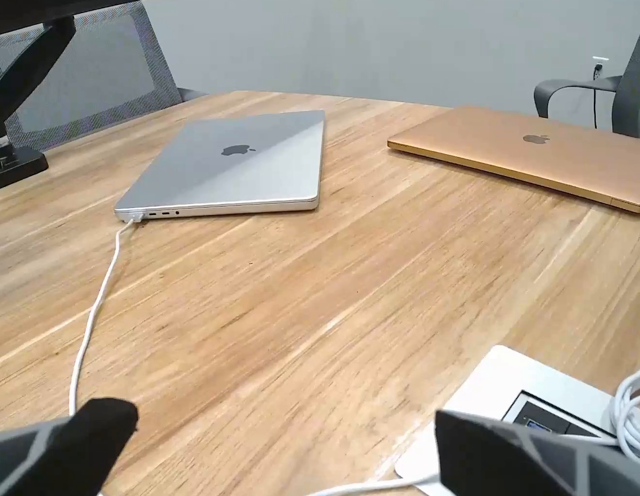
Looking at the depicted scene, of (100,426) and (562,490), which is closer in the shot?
(562,490)

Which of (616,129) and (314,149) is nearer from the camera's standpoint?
(314,149)

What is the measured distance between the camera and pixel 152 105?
1270 mm

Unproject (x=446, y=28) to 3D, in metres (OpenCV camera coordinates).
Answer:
(0.650, -1.118, 2.423)

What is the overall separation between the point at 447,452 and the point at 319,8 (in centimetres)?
310.9

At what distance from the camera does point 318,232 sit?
450mm

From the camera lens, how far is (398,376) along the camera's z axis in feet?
0.960

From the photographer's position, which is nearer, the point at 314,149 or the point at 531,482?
the point at 531,482

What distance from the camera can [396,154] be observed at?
0.605m

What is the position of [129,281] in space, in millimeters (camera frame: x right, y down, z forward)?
(-166, 27, 398)

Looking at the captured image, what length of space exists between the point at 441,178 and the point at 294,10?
2669mm

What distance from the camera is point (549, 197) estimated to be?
1.583ft

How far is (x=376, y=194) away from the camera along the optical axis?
1.672ft

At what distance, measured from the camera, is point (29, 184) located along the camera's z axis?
63.2 cm

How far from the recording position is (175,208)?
1.592 feet

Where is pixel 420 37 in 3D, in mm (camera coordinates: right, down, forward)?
(537, -1120, 2528)

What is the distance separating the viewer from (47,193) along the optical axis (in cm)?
59.5

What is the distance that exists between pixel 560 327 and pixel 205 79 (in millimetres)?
2430

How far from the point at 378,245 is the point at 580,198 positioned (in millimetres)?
223

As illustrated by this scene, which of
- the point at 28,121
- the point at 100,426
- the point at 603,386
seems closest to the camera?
the point at 100,426

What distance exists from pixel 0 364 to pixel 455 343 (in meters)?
0.329

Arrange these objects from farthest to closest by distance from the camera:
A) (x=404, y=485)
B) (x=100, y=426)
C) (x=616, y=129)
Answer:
(x=616, y=129) → (x=404, y=485) → (x=100, y=426)

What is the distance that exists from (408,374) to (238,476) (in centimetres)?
12.2
